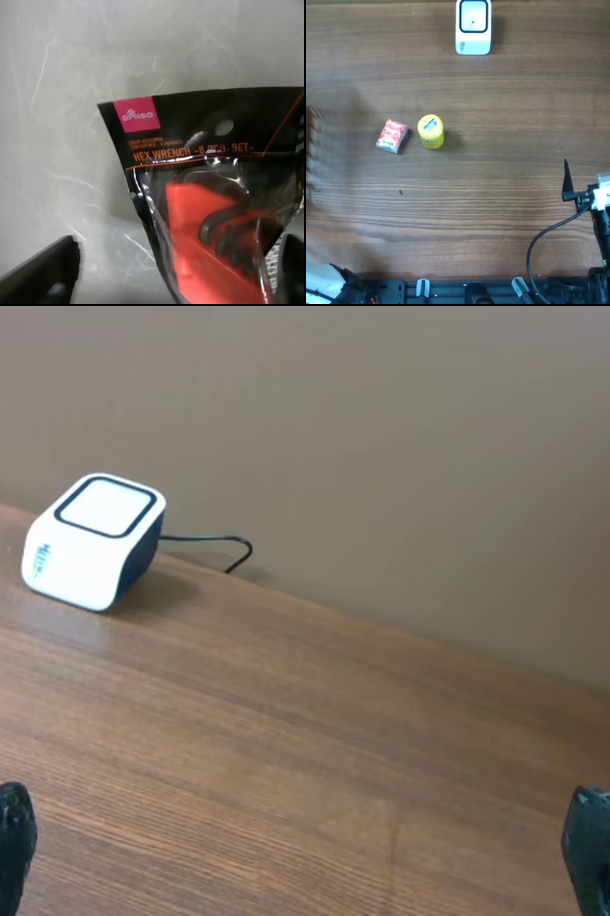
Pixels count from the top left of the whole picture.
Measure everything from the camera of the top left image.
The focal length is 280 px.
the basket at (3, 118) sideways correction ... left by 7.3 cm
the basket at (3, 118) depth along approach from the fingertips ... 3.8 cm
